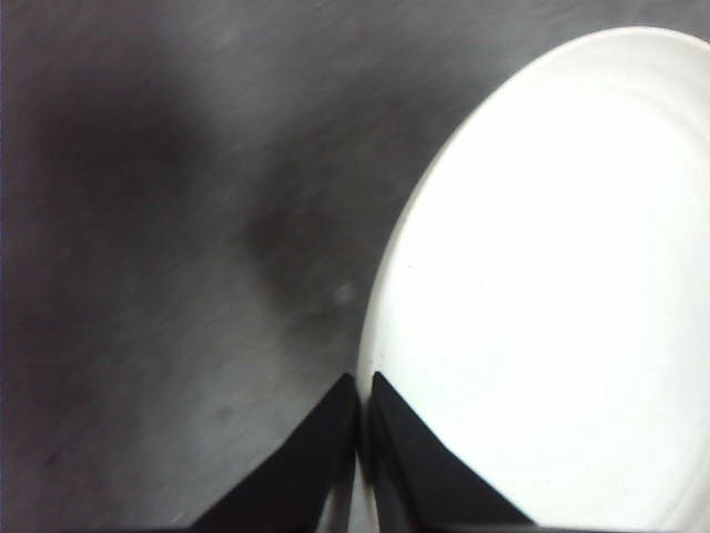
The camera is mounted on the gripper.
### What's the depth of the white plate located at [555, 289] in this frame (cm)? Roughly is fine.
16 cm

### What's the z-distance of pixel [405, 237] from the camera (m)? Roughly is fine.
0.13 m

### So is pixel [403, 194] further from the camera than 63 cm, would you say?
no

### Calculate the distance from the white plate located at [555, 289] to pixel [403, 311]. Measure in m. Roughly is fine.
0.06 m

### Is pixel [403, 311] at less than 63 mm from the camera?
no

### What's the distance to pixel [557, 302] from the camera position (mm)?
161 mm

